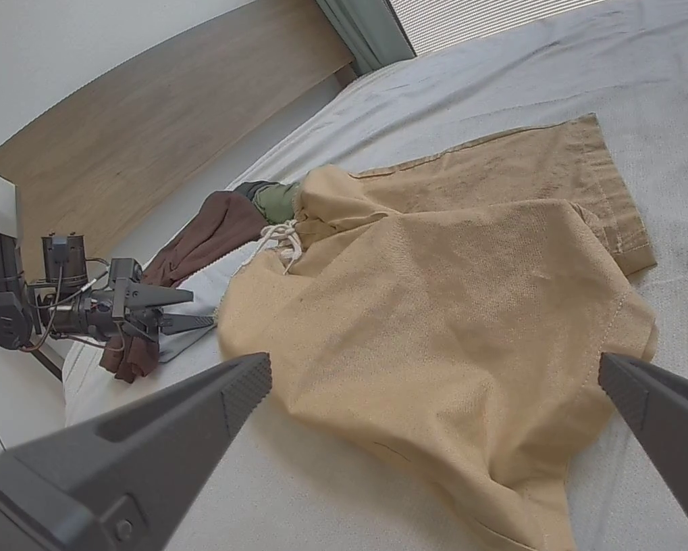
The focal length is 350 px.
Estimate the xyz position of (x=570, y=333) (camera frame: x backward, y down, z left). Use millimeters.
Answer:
(-162, 36, -115)

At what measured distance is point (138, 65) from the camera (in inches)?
34.16

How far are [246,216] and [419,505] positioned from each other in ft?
1.697

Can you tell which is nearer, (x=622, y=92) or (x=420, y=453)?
(x=420, y=453)

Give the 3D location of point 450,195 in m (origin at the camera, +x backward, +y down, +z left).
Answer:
(-0.357, -0.083, -0.113)

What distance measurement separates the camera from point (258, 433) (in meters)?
0.311

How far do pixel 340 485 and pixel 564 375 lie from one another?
16.3cm

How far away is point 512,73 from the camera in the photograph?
20.12 inches

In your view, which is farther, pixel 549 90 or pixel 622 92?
pixel 549 90

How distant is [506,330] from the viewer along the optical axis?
0.192m

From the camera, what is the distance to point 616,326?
14.1cm

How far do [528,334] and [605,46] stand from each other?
55.8 centimetres

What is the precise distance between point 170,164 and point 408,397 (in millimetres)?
1019

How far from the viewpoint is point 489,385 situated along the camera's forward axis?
18.4cm

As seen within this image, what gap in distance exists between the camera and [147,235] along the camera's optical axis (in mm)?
982

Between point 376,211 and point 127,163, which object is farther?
point 127,163

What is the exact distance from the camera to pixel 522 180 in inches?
11.97

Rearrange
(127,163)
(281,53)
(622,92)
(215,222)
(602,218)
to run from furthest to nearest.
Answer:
1. (281,53)
2. (127,163)
3. (215,222)
4. (622,92)
5. (602,218)

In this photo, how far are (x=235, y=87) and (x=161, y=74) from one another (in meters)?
0.242

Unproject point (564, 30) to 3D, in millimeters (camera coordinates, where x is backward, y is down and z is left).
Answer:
(-535, -524, -471)

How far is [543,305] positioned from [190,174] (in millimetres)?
1054

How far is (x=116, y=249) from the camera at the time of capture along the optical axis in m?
0.931

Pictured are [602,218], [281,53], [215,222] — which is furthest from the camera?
[281,53]
